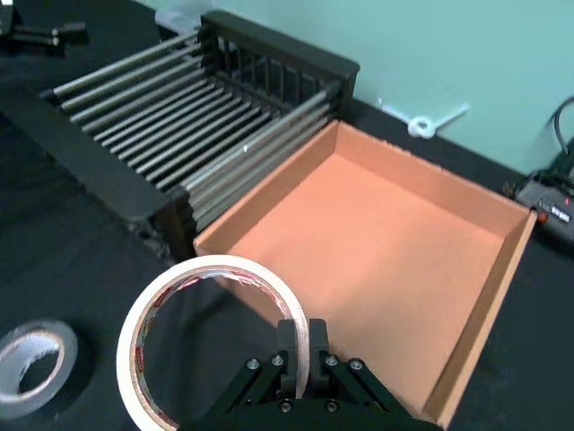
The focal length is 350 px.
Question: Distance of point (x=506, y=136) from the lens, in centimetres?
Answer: 36.0 centimetres, roughly.

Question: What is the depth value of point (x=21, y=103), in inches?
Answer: About 11.7 inches from the camera.

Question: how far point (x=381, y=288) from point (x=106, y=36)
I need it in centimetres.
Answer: They're about 60.0 centimetres apart.

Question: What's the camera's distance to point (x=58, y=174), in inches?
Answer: Around 14.3 inches.

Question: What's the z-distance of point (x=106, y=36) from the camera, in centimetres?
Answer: I'd say 57.9 centimetres.

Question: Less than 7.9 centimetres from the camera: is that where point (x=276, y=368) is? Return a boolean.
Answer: false

